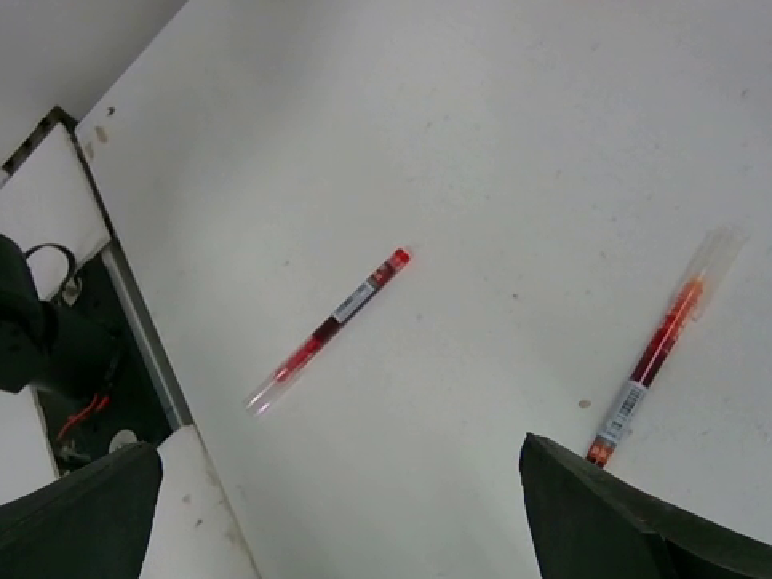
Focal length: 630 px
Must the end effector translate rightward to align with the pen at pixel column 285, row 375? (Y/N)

N

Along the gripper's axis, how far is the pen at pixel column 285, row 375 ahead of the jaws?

17.6 cm

